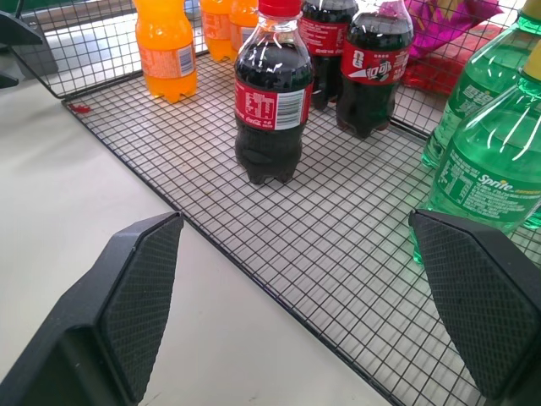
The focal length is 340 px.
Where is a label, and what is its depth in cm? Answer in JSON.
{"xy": [267, 110], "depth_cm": 25.4}
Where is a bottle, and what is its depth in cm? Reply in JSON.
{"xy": [273, 65], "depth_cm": 23.8}
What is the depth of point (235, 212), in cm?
28.9
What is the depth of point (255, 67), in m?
0.24
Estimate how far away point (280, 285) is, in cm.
24.1
